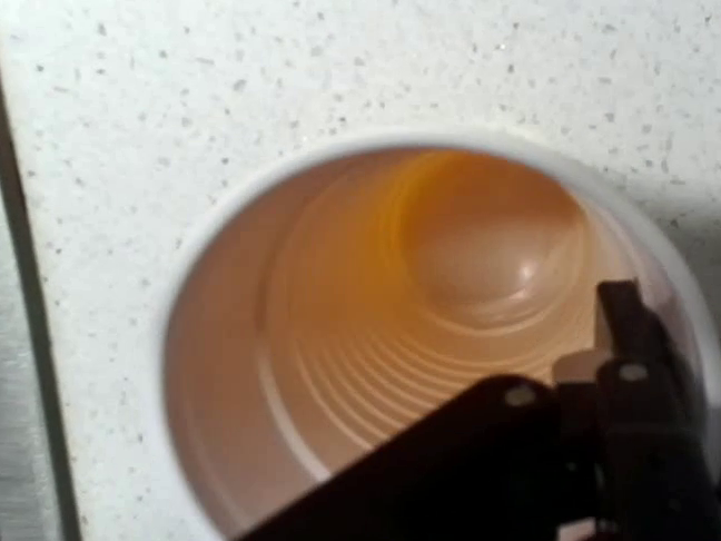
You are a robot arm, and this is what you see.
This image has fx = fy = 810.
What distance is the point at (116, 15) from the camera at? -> Maybe 0.255 meters.
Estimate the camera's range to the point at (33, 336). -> It's about 0.290 meters away.
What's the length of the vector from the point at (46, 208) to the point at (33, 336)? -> My estimate is 0.044 meters.
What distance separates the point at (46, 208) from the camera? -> 0.277 meters.
